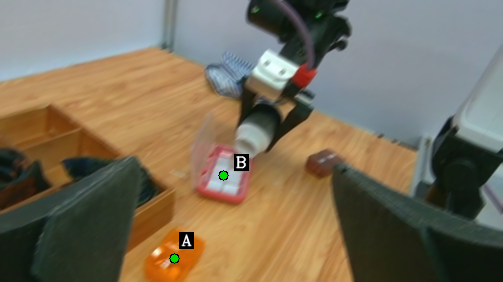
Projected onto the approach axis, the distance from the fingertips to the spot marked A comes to 1 inch.
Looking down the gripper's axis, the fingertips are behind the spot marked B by 7 inches.
